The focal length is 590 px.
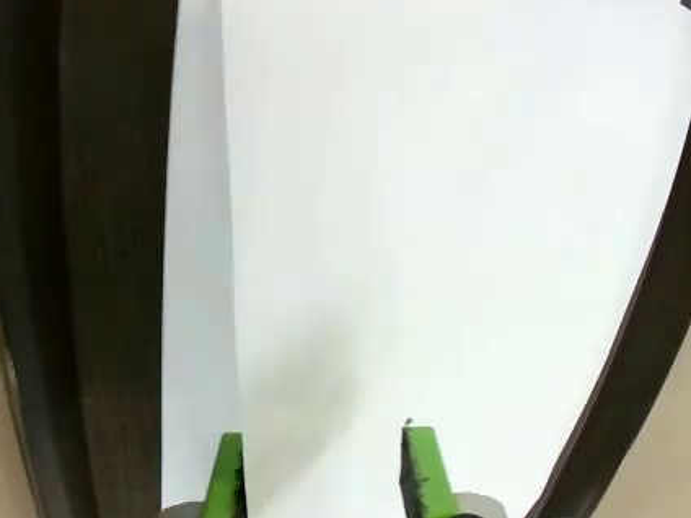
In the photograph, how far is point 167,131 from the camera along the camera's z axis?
0.488ft

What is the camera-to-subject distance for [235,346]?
18.8cm

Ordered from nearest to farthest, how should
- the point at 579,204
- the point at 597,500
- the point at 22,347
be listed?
1. the point at 22,347
2. the point at 579,204
3. the point at 597,500

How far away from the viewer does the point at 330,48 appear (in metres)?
0.157

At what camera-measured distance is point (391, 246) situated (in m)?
0.195

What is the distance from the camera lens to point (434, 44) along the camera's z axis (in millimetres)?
170

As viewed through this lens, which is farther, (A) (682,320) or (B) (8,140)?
(A) (682,320)

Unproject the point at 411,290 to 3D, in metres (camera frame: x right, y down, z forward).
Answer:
(0.023, 0.011, 0.206)

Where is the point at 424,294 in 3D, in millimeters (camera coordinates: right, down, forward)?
(28, 12, 209)

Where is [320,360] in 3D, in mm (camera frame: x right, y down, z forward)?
(-9, 36, 204)

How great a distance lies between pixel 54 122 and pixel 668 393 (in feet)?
1.264

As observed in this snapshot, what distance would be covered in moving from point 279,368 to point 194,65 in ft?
0.346

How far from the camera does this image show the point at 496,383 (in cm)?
25.1

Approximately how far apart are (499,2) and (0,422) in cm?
21.1

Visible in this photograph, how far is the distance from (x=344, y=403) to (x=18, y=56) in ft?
0.533

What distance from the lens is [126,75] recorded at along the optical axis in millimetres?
138

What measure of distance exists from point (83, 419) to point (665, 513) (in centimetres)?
55.3

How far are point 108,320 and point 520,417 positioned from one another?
201 millimetres

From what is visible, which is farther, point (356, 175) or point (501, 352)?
point (501, 352)

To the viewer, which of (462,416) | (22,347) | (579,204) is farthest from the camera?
(462,416)

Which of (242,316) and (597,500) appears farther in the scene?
(597,500)

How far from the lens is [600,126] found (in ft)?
0.694

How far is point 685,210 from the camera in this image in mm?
246
